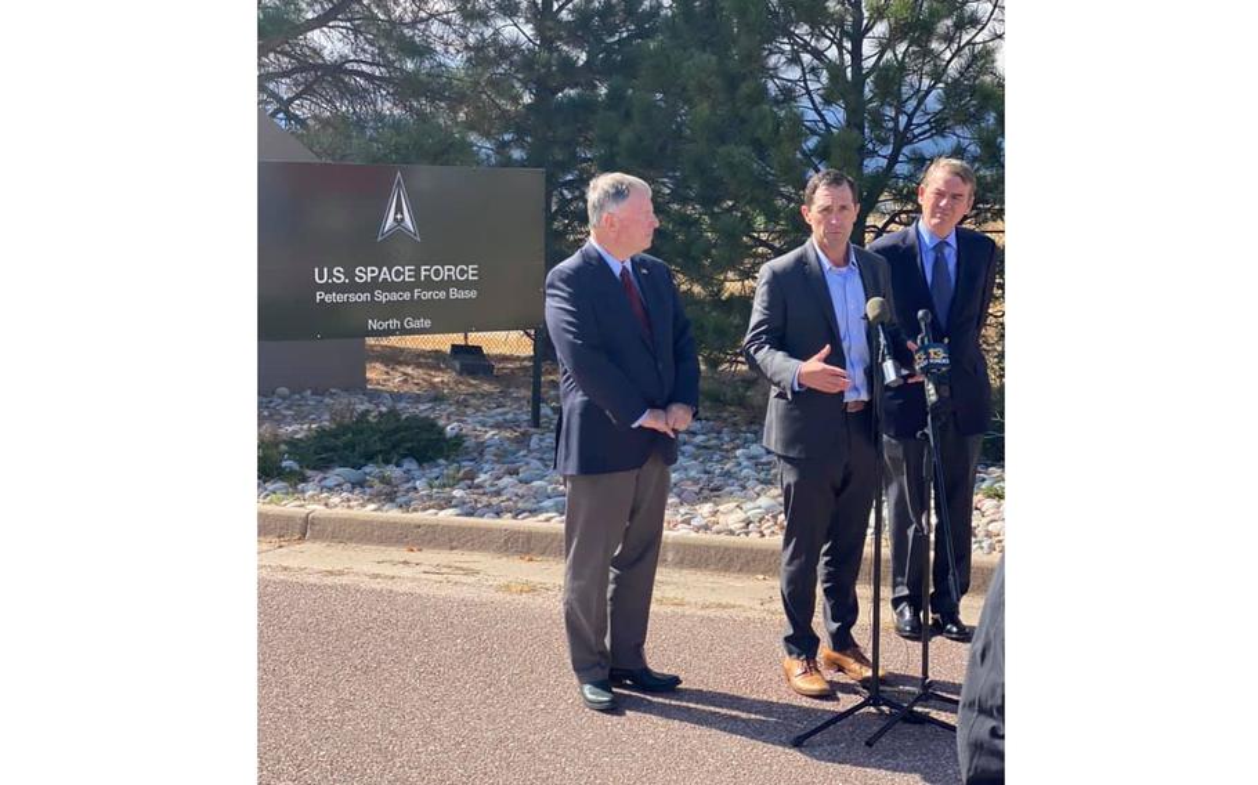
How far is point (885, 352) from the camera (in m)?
4.520
